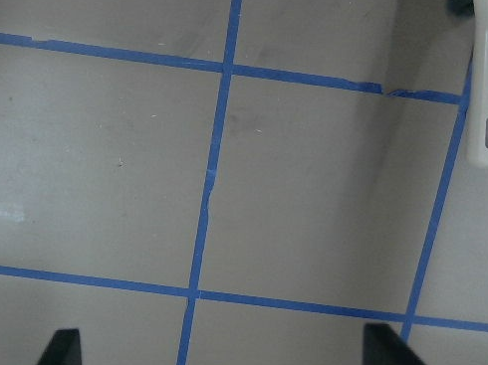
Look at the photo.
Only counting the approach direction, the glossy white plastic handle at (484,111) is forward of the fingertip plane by 24 cm.
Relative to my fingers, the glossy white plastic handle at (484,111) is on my right.
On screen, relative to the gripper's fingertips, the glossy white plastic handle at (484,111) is higher.
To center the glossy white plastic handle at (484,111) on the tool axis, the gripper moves 24 cm to the right and 8 cm up.
